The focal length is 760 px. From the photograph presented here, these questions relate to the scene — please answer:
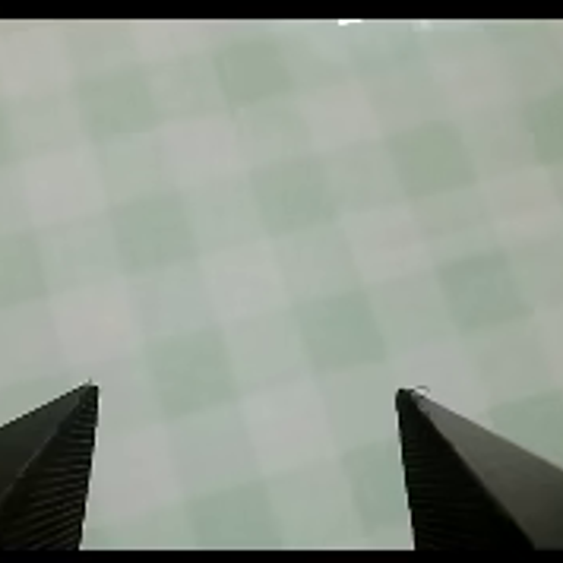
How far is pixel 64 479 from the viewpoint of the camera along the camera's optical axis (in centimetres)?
10.1

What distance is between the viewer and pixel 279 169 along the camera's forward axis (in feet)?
1.315

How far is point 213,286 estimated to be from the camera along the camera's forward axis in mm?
381

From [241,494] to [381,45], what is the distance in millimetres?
252

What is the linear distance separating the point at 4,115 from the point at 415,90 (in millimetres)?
221

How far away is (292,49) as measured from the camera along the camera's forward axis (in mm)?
421

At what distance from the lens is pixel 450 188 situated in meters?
0.404

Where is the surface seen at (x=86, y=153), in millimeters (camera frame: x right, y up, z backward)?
(-102, 67, -397)

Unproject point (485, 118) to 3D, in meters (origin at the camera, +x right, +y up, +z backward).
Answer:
(0.110, 0.088, -0.416)

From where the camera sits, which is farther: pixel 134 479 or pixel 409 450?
pixel 134 479

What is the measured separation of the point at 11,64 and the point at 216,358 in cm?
19.7

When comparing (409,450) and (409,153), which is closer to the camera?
(409,450)

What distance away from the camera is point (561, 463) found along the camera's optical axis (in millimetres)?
366

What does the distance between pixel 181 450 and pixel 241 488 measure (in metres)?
0.033

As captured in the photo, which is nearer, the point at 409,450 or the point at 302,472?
the point at 409,450

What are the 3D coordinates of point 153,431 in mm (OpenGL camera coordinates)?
(-61, -71, -358)

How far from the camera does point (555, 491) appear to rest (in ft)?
0.273

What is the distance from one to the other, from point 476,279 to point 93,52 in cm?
23.8

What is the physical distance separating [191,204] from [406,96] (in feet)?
0.432

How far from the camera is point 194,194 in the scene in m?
0.394

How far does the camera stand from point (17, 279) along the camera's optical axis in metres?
0.375
